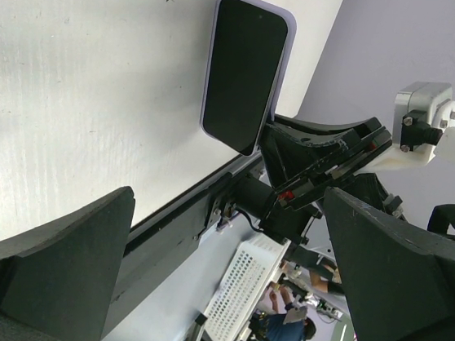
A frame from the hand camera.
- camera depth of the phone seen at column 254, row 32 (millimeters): 264
